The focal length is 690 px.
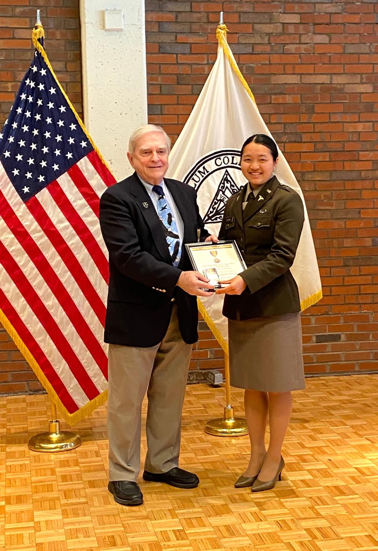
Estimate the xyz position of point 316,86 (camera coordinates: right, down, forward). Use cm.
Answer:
(90, -133, 482)

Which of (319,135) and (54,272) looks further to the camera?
(319,135)

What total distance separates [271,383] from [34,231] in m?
1.52

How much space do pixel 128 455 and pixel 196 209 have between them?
1.11 metres

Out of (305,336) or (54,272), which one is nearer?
(54,272)

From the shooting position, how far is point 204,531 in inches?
103

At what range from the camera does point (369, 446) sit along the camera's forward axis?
350cm

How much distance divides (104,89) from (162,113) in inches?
17.9

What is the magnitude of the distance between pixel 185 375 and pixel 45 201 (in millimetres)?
1230

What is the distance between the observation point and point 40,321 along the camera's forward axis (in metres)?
3.60

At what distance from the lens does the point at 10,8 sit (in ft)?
14.6

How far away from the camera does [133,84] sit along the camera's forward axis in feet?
14.7

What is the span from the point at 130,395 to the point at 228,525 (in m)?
0.65

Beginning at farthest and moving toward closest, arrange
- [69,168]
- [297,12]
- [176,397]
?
[297,12] > [69,168] > [176,397]

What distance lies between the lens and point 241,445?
357 centimetres

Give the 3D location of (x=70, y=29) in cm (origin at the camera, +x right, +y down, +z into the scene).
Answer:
(-78, -163, 453)

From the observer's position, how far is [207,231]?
317 cm

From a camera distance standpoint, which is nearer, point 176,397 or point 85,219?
point 176,397

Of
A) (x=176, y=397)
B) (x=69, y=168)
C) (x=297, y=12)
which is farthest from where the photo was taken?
(x=297, y=12)

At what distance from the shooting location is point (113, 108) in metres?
4.48

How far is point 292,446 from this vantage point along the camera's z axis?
3.53 metres

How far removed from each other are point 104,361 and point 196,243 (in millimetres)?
1128

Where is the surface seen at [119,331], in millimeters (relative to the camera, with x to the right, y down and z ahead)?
(-287, 232, 2830)
